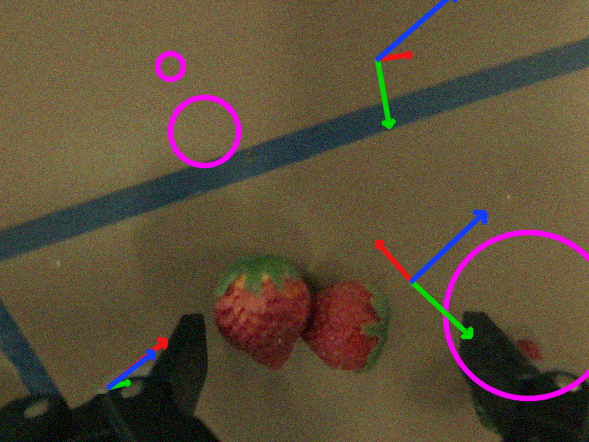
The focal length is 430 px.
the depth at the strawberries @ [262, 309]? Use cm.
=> Close to 13.4 cm.
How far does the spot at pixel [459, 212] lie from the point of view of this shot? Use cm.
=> The spot at pixel [459, 212] sits about 16.3 cm away.
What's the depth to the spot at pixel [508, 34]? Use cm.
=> Looks like 14.3 cm.
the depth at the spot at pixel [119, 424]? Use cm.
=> Roughly 8.8 cm from the viewpoint.
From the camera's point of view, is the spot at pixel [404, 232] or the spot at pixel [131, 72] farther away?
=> The spot at pixel [404, 232] is deeper.
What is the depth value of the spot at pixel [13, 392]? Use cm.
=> Estimated at 15.8 cm.
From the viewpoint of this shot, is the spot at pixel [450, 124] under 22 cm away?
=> Yes
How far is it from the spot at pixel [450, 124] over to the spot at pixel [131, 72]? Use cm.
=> Close to 10.6 cm.
